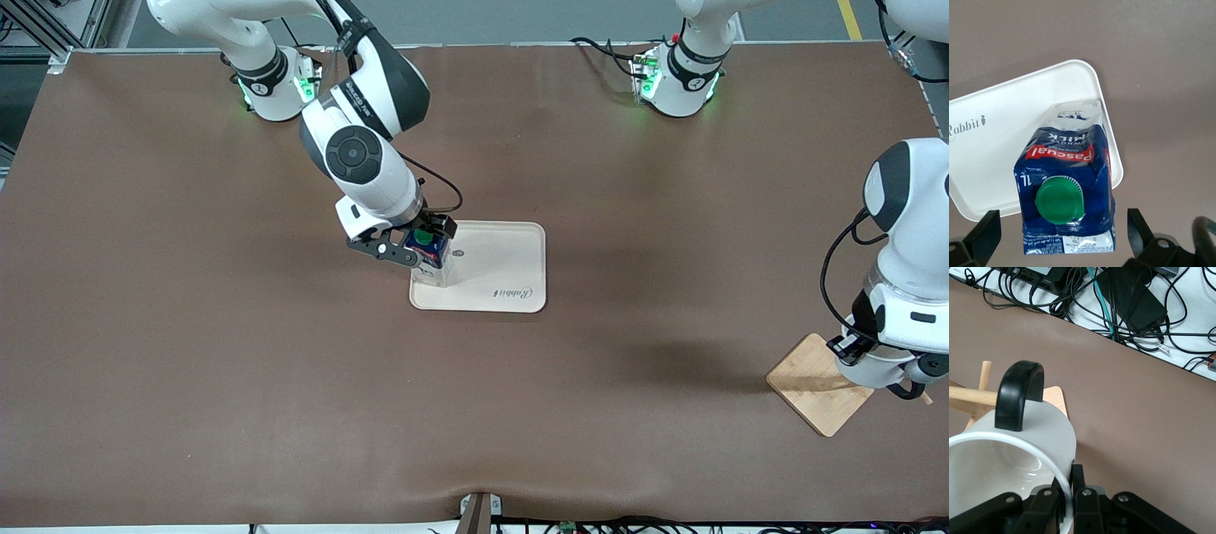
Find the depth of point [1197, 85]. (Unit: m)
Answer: 0.320 m
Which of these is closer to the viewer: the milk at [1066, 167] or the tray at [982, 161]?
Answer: The milk
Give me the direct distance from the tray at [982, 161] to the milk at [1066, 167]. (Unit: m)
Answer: 0.258 m
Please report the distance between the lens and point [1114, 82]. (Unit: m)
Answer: 0.320 m
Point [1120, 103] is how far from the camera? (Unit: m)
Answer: 0.329 m
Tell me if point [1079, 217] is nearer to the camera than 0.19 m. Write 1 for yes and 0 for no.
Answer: 1
